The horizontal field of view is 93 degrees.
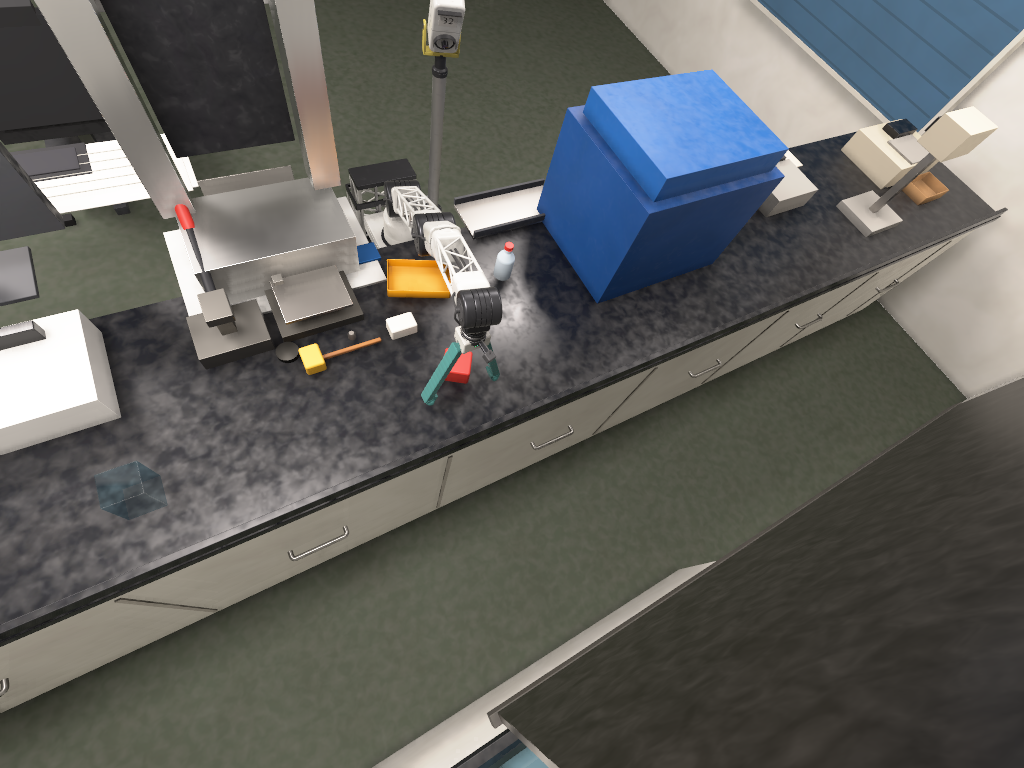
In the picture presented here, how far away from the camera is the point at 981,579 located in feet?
1.87

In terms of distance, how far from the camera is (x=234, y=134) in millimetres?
1427

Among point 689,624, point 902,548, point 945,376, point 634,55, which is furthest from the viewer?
point 634,55

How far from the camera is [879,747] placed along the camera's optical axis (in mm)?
403

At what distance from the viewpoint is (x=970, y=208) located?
2687mm

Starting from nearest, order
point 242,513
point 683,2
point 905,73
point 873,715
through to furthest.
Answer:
point 873,715
point 242,513
point 905,73
point 683,2

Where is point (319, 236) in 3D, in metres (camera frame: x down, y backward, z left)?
(-0.467, -1.528, 0.610)

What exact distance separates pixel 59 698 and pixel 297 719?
2.729 feet

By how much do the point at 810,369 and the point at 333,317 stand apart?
2985 millimetres

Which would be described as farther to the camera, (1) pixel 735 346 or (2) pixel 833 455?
(2) pixel 833 455

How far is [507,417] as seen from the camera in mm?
1513

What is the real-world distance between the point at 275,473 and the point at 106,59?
40.94 inches

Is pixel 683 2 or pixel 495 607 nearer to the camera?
pixel 495 607

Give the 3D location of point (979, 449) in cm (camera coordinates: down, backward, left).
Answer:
(15.2, -112.3, -108.8)

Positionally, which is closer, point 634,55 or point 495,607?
point 495,607

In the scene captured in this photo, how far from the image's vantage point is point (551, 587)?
7.321 feet

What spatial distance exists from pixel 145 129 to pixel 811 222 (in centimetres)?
264.5

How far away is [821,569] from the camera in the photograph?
2.975 feet

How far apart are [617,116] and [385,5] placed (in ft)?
12.43

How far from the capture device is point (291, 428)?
1419 millimetres

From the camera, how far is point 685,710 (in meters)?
0.65

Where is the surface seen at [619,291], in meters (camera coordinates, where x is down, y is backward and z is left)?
(-0.356, -1.855, -0.414)

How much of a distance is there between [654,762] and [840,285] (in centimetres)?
228.1
